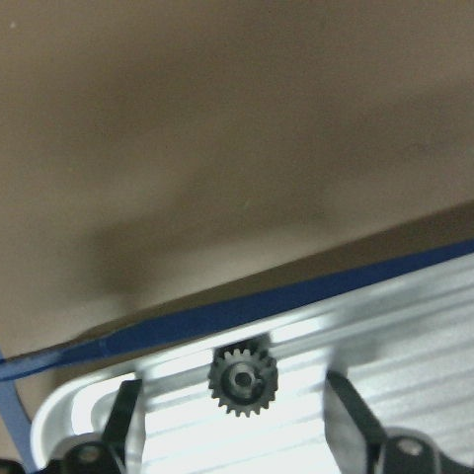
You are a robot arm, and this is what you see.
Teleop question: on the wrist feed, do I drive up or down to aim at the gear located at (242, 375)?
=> Up.
